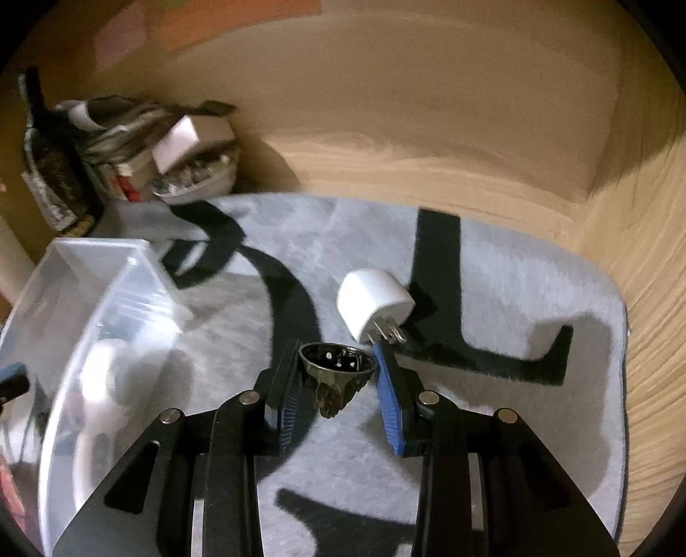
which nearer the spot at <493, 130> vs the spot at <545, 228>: The spot at <493, 130>
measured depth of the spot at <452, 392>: 13.8 centimeters
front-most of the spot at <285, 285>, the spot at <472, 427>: The spot at <472, 427>
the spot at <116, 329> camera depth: 16.9 centimeters
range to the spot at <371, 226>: 22.8 centimeters
